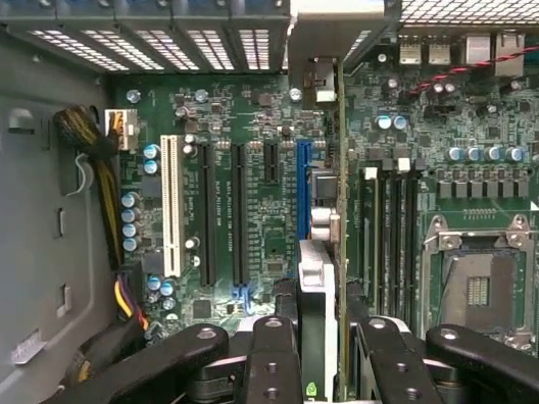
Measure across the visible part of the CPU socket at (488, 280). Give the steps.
Real size ≈ 7.8 cm
Edge pixels: (421, 279), (533, 281)
Size in the image = √((533 - 421)² + (281 - 279)²) = 112 px
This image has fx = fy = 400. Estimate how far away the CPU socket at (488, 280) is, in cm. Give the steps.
Depth = focal length · real size / size in the image = 400 · 7.8 / 112 = 27.9 cm
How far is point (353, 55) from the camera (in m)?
0.206
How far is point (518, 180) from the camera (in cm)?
26.4
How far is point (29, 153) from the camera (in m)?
0.170
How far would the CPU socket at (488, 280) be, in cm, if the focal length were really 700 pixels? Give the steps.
Depth = focal length · real size / size in the image = 700 · 7.8 / 112 = 48.8 cm
